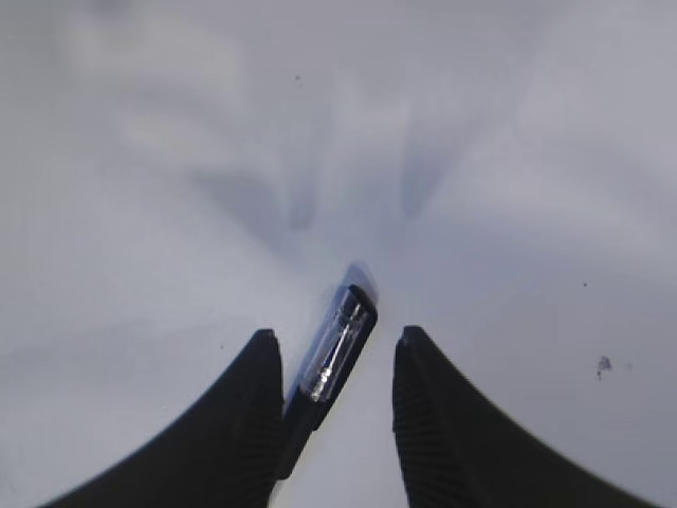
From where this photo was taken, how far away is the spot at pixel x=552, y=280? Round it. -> Looks like 17 centimetres.
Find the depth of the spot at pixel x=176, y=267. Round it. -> 15 centimetres, roughly.
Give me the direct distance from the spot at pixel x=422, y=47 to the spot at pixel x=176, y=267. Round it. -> It's about 9 centimetres.
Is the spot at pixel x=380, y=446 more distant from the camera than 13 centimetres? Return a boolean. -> true
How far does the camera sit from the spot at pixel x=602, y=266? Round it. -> Somewhere near 17 centimetres.
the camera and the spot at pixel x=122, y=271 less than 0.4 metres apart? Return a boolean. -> true
